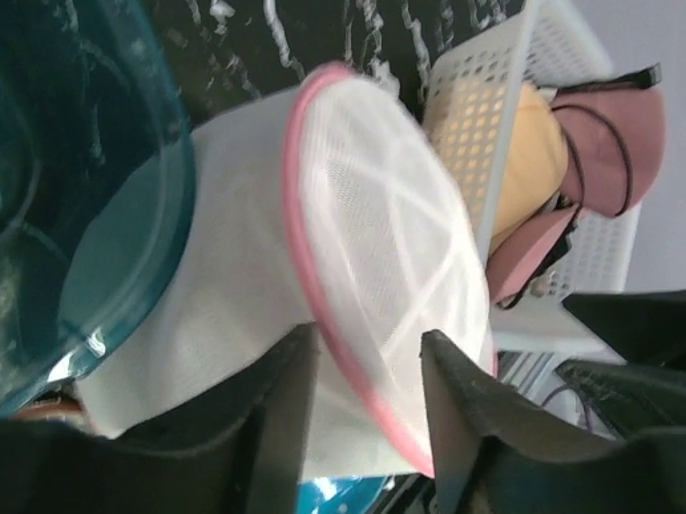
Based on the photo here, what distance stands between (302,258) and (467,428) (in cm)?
8.3

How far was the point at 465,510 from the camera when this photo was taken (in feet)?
0.276

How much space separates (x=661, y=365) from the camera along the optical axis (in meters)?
0.323

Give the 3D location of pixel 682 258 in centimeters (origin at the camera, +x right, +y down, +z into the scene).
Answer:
(43.1, 0.1, 62.9)

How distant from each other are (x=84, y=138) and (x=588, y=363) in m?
0.279

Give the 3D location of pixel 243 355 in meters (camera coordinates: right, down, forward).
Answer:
(-0.034, 0.034, 0.182)

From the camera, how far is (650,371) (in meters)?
0.253

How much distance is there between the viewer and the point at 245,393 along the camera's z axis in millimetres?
94

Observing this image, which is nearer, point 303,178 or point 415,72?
point 303,178

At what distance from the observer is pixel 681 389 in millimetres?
241

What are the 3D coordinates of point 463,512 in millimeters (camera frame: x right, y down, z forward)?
(21, 44, 86)

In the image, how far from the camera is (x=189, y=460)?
0.192 ft

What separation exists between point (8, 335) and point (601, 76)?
48.9cm

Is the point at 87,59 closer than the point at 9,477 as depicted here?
No

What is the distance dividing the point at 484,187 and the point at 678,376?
159 mm

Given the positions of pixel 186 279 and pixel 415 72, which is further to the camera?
pixel 415 72

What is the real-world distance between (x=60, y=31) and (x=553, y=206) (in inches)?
15.76

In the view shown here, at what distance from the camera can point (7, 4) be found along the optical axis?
0.753ft

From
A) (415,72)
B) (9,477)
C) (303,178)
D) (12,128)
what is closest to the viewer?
(9,477)

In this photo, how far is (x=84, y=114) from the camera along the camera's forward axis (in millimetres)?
256

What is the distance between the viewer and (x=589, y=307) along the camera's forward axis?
0.327 metres

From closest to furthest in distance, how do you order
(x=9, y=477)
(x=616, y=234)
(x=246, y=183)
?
(x=9, y=477)
(x=246, y=183)
(x=616, y=234)
